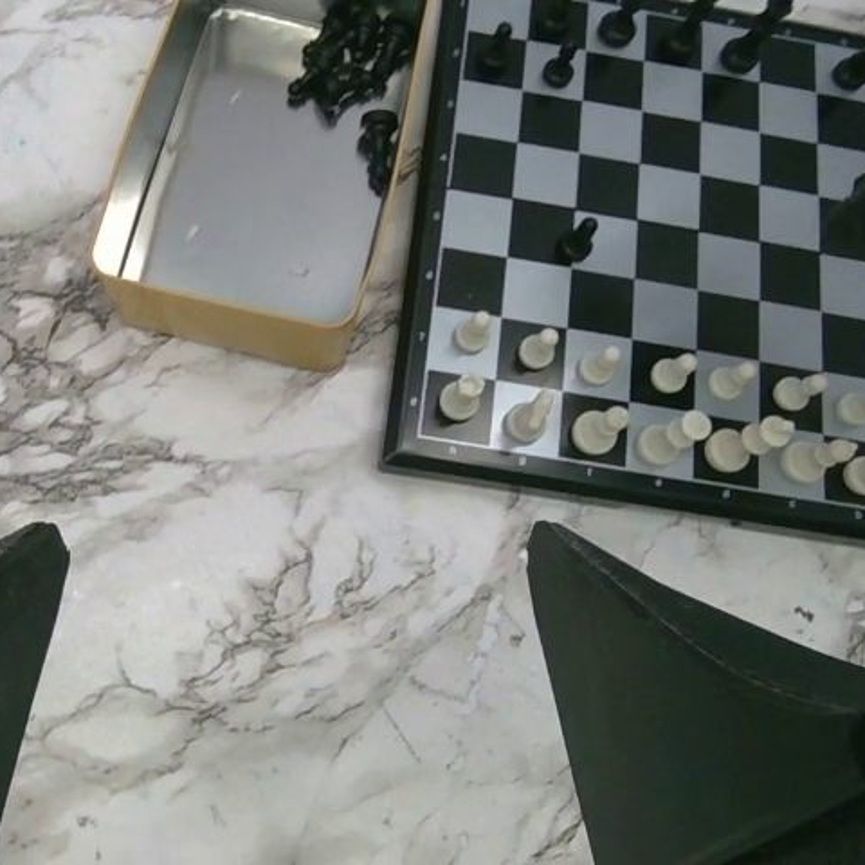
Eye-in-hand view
How far ahead of the fingertips is the black-and-white checkered board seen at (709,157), measured along the gripper's pointing direction?
(a) 2540 mm
(b) 589 mm
(c) 284 mm
(d) 1224 mm
c
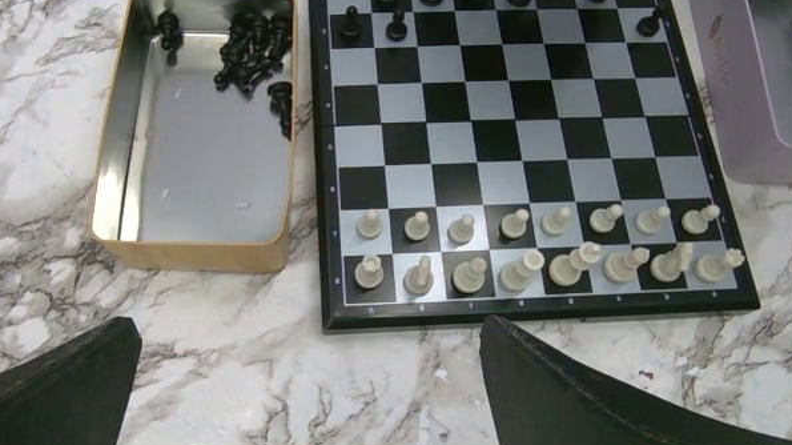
How far ahead of the fingertips is the black-and-white checkered board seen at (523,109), measured along the gripper's pointing direction?
(a) 260 mm
(b) 135 mm
(c) 71 mm
a
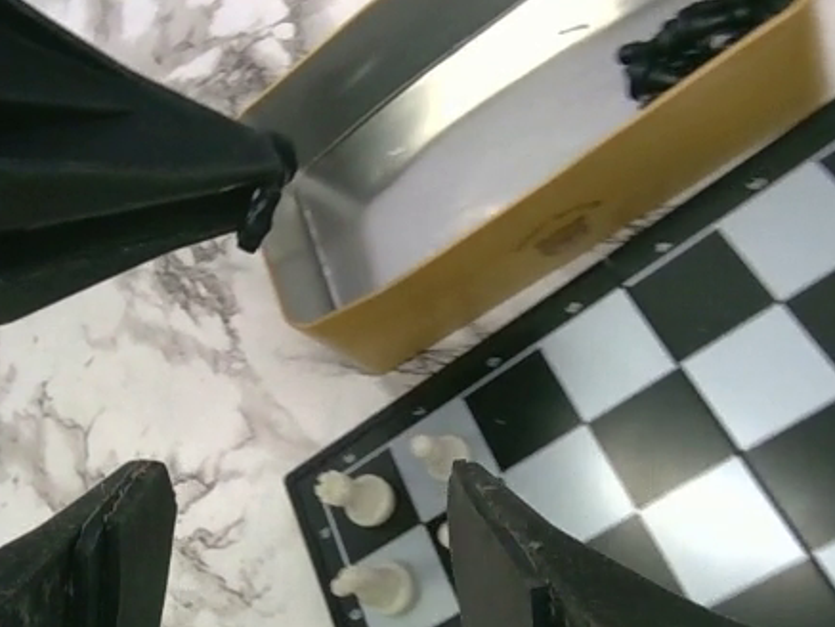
How far ahead of the fingertips is the board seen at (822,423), measured along the gripper's pointing direction?
(a) 176 mm
(b) 50 mm
(c) 332 mm
(d) 94 mm
b
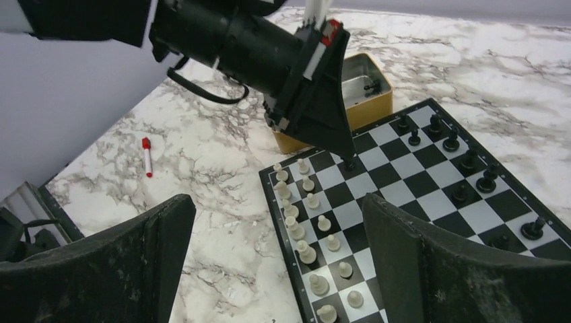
How far ahead of the fingertips is the black pawn seen at (532,229), measured along the gripper's pointing direction?
(a) 225 mm
(b) 49 mm
(c) 105 mm
(d) 23 mm
b
